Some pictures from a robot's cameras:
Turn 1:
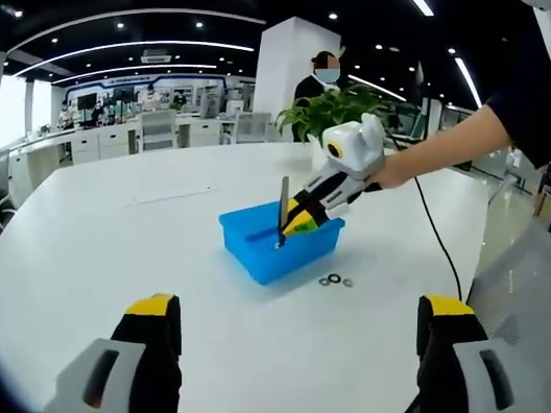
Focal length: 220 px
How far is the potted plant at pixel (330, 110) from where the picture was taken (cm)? 66.5
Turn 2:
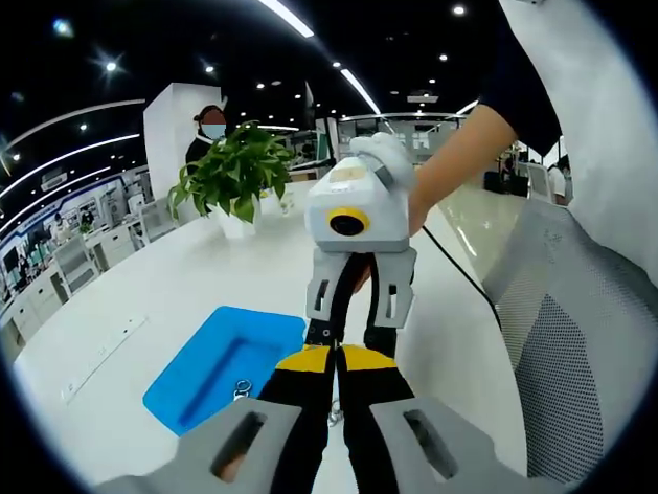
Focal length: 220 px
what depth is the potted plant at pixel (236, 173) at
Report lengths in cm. 46.9
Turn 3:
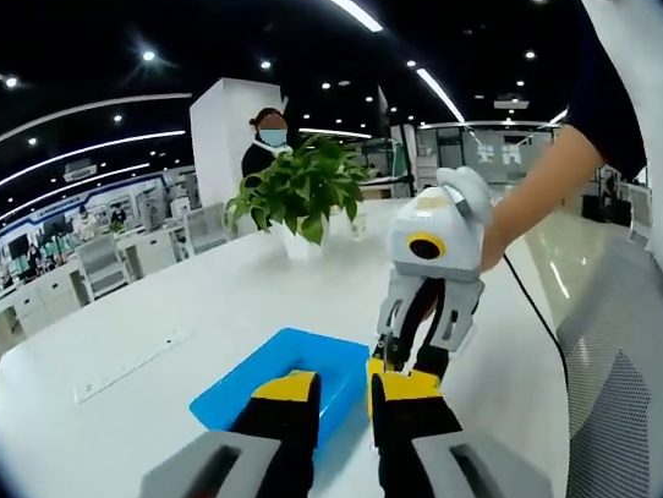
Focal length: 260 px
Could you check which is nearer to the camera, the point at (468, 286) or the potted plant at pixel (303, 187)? point at (468, 286)
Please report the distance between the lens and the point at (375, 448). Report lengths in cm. 18.1
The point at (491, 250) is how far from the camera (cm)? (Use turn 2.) 207.5
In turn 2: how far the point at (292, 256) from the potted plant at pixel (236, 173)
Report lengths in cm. 23.9
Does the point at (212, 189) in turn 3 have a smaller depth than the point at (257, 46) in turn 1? yes
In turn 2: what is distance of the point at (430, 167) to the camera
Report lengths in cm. 20.9
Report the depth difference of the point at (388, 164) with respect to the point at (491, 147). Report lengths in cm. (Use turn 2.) -4.6
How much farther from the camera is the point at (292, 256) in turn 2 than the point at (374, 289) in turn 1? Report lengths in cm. 21.1
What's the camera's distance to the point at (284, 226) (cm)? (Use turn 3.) 73.3
